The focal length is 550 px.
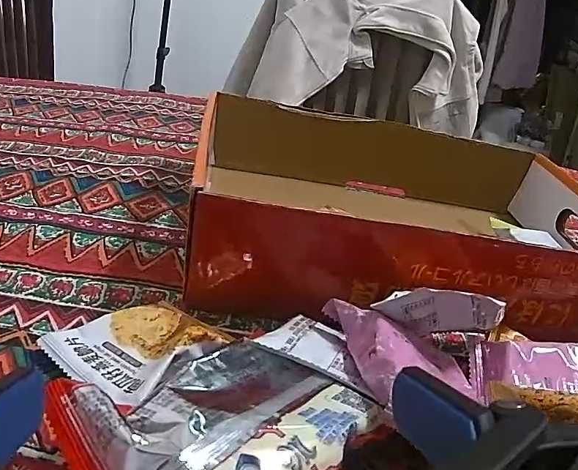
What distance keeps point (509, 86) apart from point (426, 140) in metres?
3.34

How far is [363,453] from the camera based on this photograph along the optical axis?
22.5 centimetres

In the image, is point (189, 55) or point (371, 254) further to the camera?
point (189, 55)

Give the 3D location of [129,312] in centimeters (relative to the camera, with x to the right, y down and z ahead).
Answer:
(-8.0, 3.9, 26.5)

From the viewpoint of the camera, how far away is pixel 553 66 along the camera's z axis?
3.65m

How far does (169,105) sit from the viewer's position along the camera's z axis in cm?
65.9

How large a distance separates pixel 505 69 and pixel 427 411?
3661 millimetres

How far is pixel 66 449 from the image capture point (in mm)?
162

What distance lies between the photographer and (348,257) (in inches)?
11.30

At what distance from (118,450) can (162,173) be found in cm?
33.8

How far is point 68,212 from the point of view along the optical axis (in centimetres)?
36.8

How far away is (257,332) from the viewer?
29.2 centimetres

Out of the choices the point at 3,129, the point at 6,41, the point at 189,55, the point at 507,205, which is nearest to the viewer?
the point at 3,129

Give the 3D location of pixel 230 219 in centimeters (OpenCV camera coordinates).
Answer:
(-2.9, -0.8, 27.3)

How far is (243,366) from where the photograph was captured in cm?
21.3

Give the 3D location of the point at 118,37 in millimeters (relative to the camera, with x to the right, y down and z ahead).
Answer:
(-537, -642, 1629)

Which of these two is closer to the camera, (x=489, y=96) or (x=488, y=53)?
(x=488, y=53)

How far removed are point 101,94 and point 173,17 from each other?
1251 mm

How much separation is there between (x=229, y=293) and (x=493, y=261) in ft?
0.49

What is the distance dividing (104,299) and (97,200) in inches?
5.13

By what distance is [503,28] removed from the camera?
3.10 meters

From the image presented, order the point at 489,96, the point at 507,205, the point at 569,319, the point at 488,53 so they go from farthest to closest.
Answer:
the point at 489,96 → the point at 488,53 → the point at 507,205 → the point at 569,319

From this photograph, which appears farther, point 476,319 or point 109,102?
point 109,102
